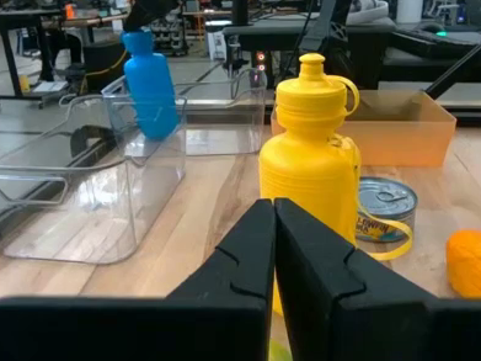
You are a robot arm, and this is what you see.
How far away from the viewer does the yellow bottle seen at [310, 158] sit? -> 26.0 cm, roughly.
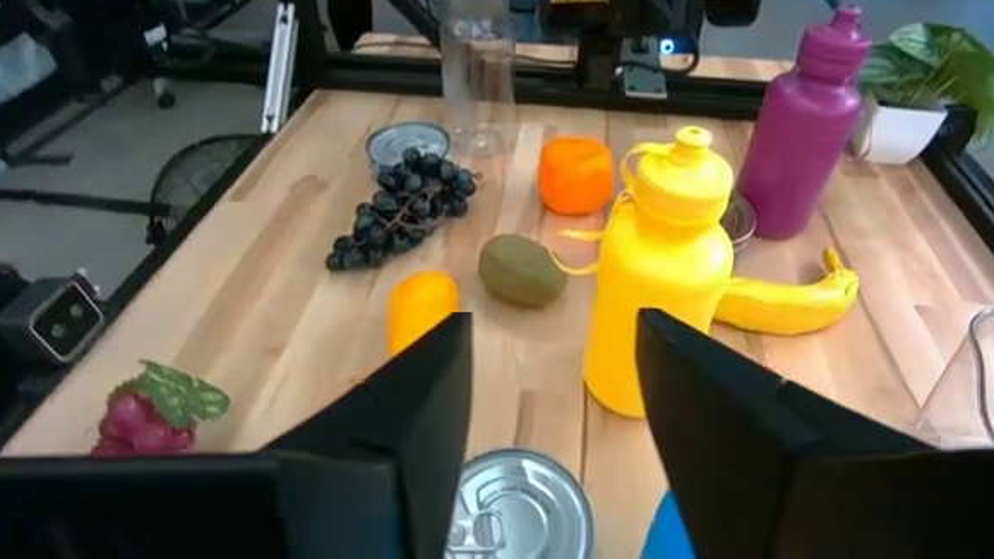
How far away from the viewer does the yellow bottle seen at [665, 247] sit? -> 28.8 cm, roughly.
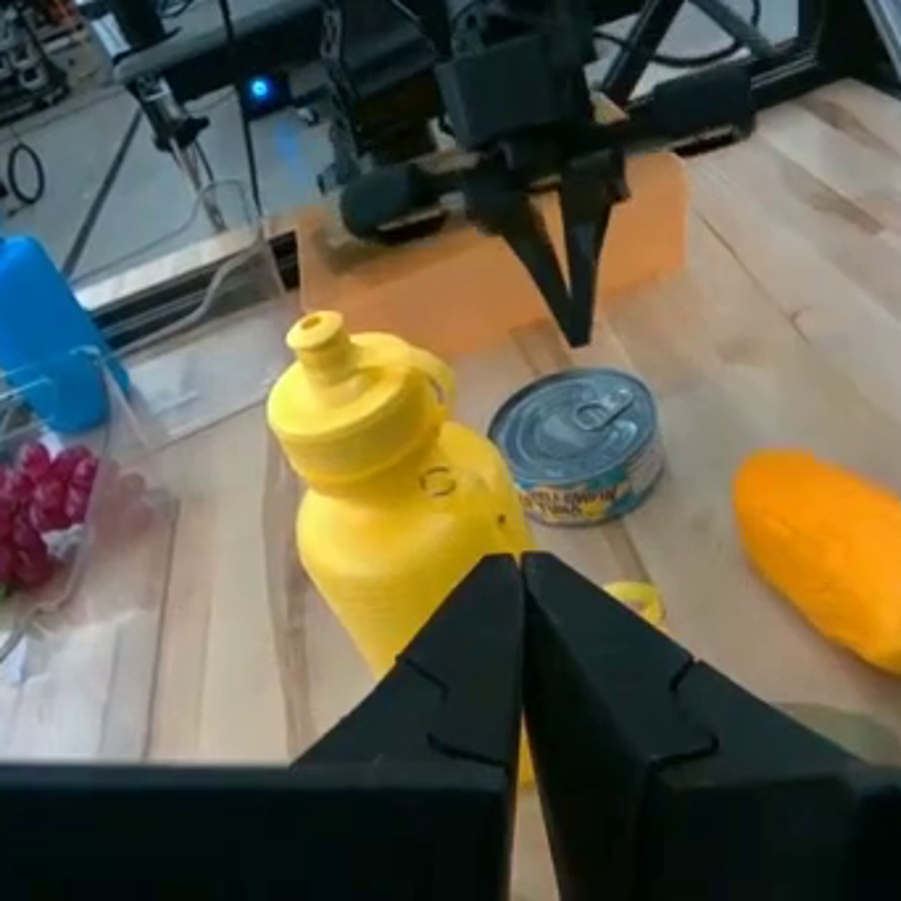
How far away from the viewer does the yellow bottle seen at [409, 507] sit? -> 24.9 cm, roughly.
